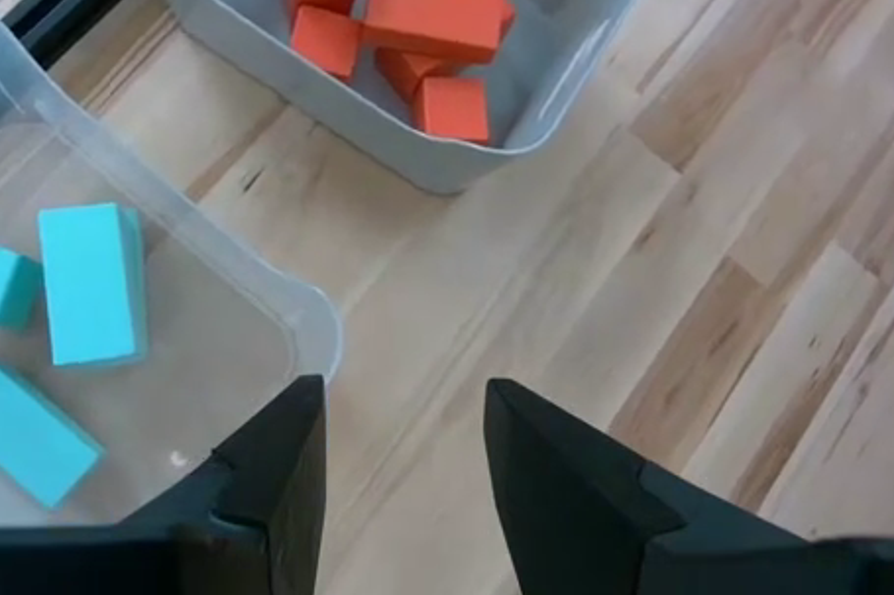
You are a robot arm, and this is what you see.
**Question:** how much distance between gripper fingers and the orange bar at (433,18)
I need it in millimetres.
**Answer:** 221 millimetres.

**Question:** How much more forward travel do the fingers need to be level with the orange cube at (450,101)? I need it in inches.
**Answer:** 8.2 inches.

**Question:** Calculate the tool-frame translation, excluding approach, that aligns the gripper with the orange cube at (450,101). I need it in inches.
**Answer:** Right: 1.1 inches, then up: 1.6 inches.

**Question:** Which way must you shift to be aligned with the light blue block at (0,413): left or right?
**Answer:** Left.

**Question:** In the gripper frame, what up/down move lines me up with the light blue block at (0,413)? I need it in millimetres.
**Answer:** Down: 75 millimetres.

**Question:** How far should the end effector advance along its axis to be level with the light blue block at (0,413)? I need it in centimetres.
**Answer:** 12.8 centimetres.

